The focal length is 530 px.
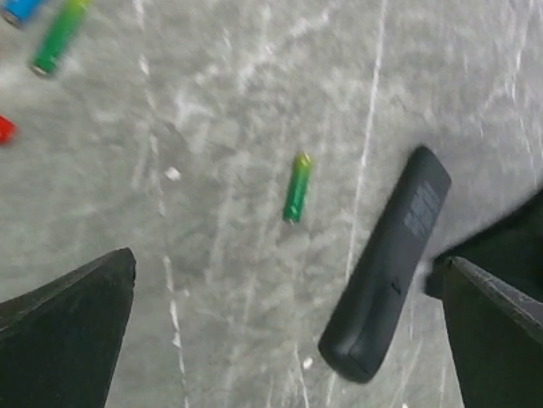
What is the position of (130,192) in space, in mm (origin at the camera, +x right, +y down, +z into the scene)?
(-68, -6, 262)

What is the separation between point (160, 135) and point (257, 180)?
0.213 ft

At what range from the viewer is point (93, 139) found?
253 millimetres

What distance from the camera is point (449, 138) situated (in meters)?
0.450

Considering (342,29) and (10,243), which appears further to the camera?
(342,29)

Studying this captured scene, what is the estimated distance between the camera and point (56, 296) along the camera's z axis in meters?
0.110

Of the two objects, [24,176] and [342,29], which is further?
[342,29]

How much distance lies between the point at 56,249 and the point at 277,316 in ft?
0.434

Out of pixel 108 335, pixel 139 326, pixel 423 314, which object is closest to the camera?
pixel 108 335

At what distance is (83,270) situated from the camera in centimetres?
12.8

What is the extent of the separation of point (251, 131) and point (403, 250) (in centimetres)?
13.9

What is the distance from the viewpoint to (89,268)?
0.131m

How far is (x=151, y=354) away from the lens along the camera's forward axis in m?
0.262

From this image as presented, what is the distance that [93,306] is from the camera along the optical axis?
0.409ft

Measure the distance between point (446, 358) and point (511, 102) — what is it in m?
0.281

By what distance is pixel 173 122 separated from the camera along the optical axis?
281mm

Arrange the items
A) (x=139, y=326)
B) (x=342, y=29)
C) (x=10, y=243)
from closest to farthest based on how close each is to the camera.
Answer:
(x=10, y=243), (x=139, y=326), (x=342, y=29)

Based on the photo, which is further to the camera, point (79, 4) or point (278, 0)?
point (278, 0)

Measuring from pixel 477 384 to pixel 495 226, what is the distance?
0.217 m

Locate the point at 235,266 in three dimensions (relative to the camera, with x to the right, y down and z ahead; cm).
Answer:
(-2.0, 3.5, 29.8)

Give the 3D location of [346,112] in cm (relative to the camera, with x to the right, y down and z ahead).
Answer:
(5.3, -6.4, 36.7)

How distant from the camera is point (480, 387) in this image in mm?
114

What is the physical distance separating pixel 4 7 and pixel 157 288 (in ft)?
0.463
